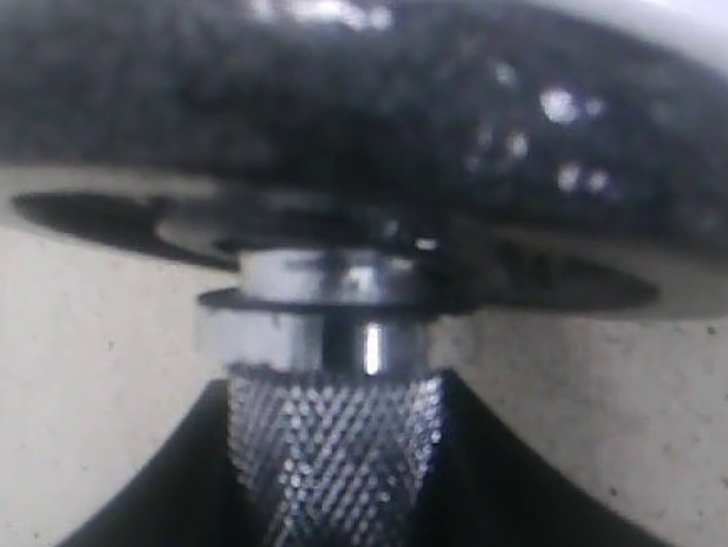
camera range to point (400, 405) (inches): 3.4
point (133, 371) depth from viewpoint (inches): 6.7
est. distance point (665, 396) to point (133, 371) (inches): 4.0
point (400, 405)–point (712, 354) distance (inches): 2.4
